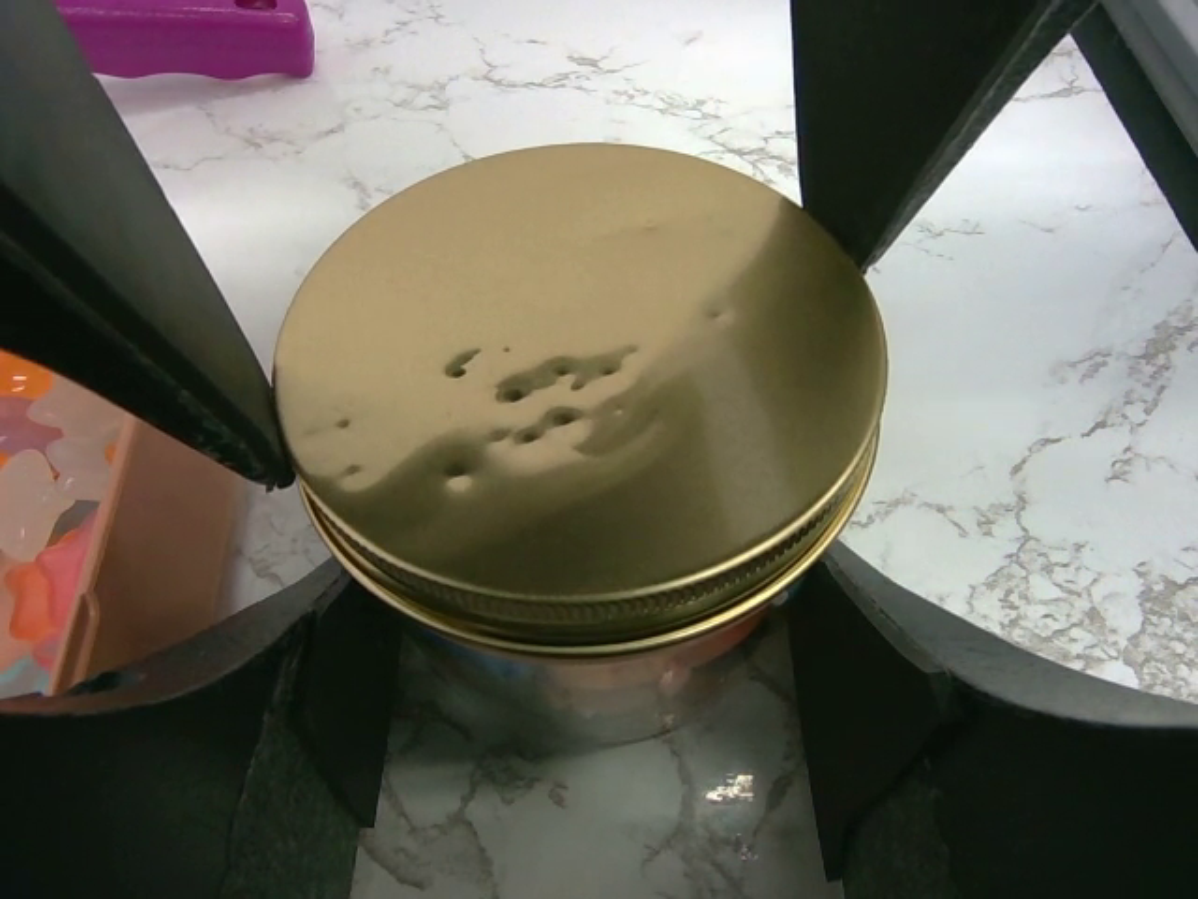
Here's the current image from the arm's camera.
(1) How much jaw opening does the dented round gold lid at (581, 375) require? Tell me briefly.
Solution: The dented round gold lid at (581, 375) measures 77 millimetres across.
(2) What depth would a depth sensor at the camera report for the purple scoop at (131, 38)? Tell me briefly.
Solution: The camera sees the purple scoop at (131, 38) at a depth of 222 millimetres.
